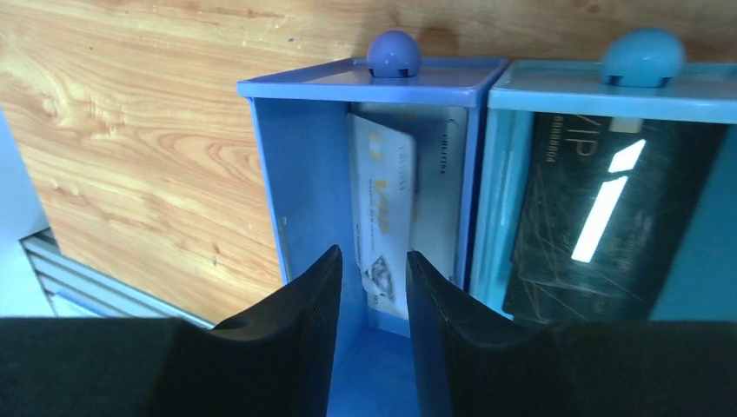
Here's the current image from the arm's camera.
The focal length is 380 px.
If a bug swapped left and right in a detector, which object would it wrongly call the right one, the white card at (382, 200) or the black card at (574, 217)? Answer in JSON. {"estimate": "the white card"}
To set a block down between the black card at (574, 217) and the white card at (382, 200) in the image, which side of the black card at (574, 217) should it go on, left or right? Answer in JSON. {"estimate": "left"}
